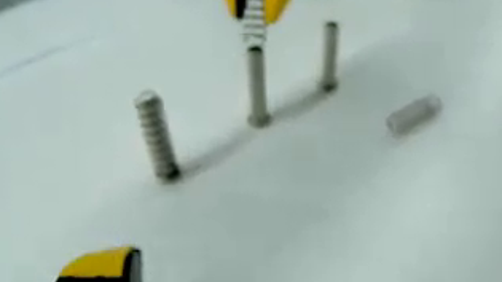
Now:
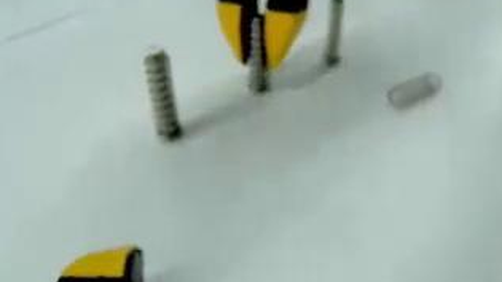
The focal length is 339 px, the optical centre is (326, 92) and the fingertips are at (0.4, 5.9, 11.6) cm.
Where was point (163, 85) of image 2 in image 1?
[157, 128]
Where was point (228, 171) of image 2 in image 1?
[228, 211]
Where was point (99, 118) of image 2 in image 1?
[96, 159]
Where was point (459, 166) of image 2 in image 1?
[462, 191]
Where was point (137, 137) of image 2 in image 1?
[135, 178]
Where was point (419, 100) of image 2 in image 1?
[418, 124]
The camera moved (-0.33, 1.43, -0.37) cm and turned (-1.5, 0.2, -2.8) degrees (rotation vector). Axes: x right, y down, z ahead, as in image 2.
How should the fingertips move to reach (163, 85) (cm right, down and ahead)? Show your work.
Match in image 1: (157, 128)
Lens distortion: too large to triangulate
Estimated depth ≈ 17.2 cm
Right of the camera ≈ -9.0 cm
Down from the camera ≈ -0.4 cm
Offset = (right, down, depth) − fingertips = (-9.0, -0.4, 17.2) − (0.4, 5.9, 11.6) = (-9.4, -6.3, 5.6) cm
If I closed now, would that point be between the fingertips? no
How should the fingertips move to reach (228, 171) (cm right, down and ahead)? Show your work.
Match in image 1: (228, 211)
Lens distortion: too large to triangulate
Estimated depth ≈ 17.6 cm
Right of the camera ≈ -5.4 cm
Down from the camera ≈ 4.3 cm
Offset = (right, down, depth) − fingertips = (-5.4, 4.3, 17.6) − (0.4, 5.9, 11.6) = (-5.8, -1.6, 6.0) cm
If I closed now, would that point be between the fingertips? no
